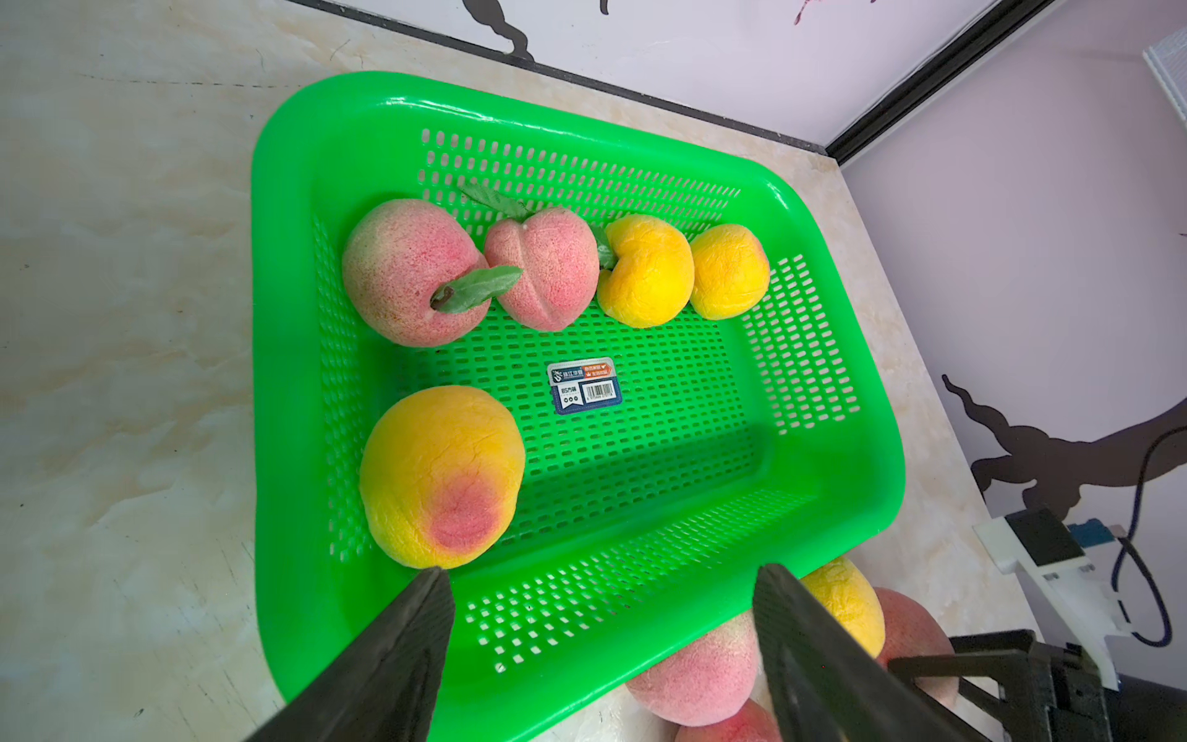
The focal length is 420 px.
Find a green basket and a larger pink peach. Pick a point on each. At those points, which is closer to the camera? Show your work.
Green basket: at (739, 467), depth ≈ 34.5 cm
Larger pink peach: at (410, 248), depth ≈ 19.2 cm
Depths: 19.2 < 34.5
Answer: larger pink peach
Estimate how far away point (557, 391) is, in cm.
28.5
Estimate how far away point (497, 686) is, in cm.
14.8
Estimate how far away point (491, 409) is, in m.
0.193
